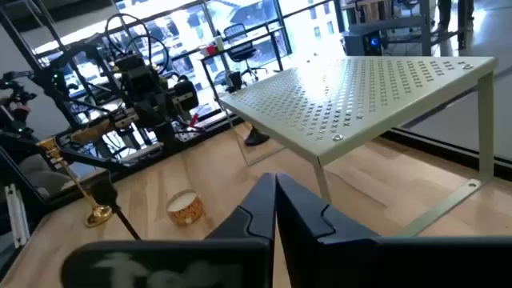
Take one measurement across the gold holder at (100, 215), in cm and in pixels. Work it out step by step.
Real span ≈ 19.6 cm
Opposite edges: (51, 137), (102, 223)
Apparent span = √((102 - 51)² + (223 - 137)²) = 100 px
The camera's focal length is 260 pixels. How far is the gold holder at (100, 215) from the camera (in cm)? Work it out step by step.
Depth = focal length × real span / apparent span = 260 × 19.6 / 100 = 51.0 cm
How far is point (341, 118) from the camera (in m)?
0.26
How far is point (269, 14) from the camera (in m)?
4.48
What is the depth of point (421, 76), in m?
0.29
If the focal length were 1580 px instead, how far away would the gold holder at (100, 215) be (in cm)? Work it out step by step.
Depth = focal length × real span / apparent span = 1580 × 19.6 / 100 = 309.7 cm
